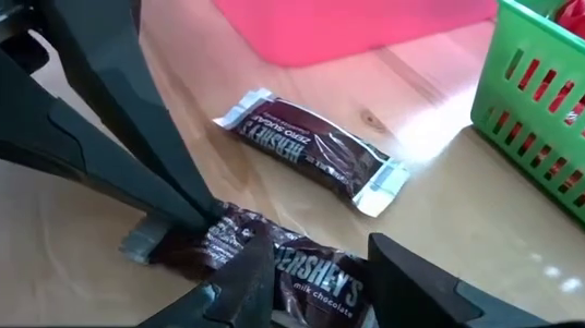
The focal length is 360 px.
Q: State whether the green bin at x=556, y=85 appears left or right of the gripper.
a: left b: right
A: b
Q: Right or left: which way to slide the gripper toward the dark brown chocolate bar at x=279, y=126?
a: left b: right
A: a
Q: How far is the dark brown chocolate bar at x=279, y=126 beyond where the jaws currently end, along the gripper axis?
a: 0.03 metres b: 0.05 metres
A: b
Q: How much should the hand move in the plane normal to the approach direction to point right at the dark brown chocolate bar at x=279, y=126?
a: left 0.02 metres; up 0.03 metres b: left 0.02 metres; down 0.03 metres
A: a
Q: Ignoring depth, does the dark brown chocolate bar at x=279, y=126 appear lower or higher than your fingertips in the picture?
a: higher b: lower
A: a
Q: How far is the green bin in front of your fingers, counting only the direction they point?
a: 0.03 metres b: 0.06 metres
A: a
